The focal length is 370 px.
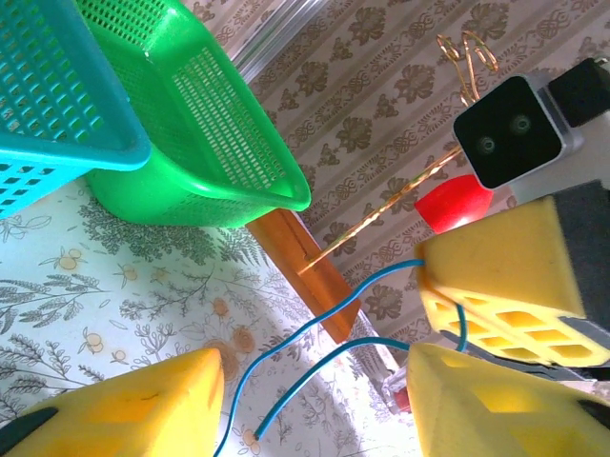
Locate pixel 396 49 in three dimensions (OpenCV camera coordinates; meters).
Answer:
(0.155, -0.315, 0.645)

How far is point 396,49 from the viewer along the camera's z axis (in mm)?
646

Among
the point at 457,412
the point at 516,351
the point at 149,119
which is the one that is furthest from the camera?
the point at 149,119

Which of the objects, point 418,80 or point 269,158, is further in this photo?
point 418,80

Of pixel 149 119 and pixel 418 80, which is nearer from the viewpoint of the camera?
pixel 149 119

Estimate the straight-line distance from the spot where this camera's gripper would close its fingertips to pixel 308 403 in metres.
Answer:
0.32

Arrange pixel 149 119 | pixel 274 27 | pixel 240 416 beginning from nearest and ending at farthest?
pixel 240 416 → pixel 149 119 → pixel 274 27

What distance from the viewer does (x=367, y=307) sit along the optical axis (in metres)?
0.69

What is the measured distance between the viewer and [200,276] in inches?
14.39

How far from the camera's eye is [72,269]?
26.3 cm

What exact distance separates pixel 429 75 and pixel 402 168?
0.16 meters

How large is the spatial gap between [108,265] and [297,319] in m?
0.23

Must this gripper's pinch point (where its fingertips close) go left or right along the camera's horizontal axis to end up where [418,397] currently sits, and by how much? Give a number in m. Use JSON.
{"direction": "right", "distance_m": 0.024}

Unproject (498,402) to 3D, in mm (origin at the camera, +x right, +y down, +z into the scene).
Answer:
(38, 34, 73)

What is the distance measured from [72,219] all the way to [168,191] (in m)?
0.08

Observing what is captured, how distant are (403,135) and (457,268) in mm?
587

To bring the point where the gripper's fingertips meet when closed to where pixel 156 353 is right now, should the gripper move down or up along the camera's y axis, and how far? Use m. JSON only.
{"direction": "down", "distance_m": 0.059}

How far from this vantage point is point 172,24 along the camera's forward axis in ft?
1.74

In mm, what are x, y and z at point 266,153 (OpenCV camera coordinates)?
(-55, -100, 492)

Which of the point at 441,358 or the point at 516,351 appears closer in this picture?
the point at 441,358

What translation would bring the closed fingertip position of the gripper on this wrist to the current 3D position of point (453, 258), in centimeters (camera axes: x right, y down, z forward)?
(4.0, -2.6, 1.2)

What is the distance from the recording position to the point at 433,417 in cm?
7.5

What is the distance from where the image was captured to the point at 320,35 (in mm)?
698

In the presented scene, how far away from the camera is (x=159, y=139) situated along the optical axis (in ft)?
1.47

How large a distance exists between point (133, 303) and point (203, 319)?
0.218 feet

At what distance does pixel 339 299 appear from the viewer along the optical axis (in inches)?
21.12

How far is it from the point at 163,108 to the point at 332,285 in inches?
13.44
